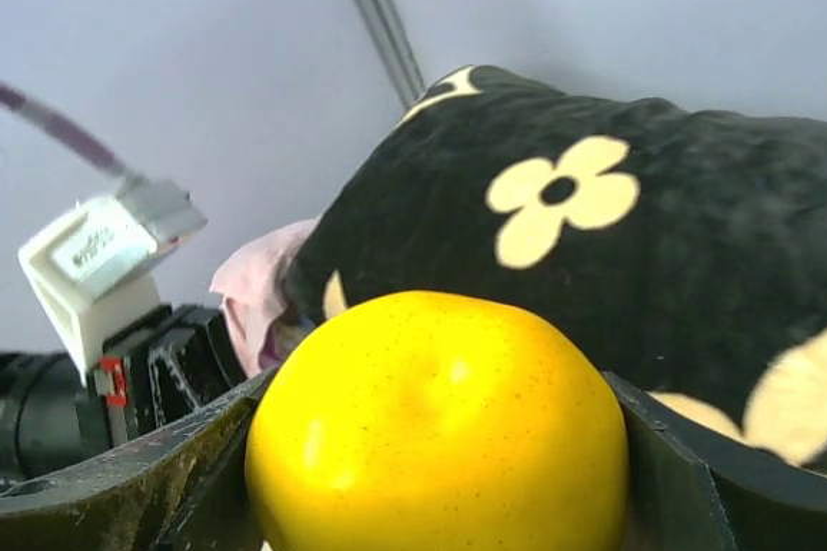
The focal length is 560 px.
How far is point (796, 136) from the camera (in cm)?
34.5
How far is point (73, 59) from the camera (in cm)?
56.2
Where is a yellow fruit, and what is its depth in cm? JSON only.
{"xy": [437, 507], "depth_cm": 8.6}
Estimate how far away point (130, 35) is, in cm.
58.5
